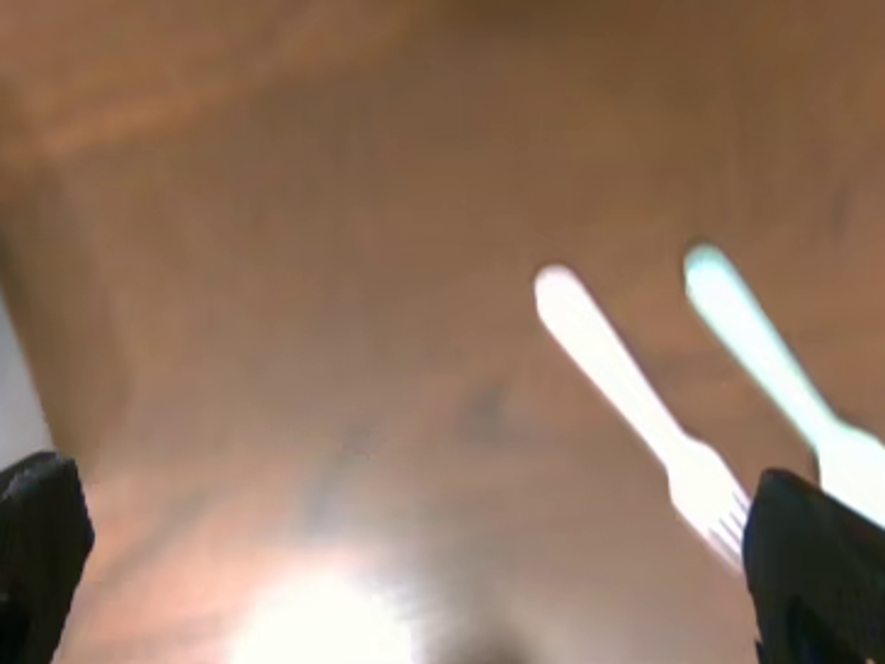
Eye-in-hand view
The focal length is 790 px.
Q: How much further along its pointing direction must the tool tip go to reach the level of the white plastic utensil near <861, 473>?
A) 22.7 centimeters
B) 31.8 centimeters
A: A
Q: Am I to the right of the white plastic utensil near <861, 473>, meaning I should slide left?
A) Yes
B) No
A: B
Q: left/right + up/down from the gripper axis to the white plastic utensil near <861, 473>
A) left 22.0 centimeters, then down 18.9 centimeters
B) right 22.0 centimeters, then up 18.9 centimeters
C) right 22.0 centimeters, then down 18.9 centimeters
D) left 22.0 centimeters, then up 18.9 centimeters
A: C
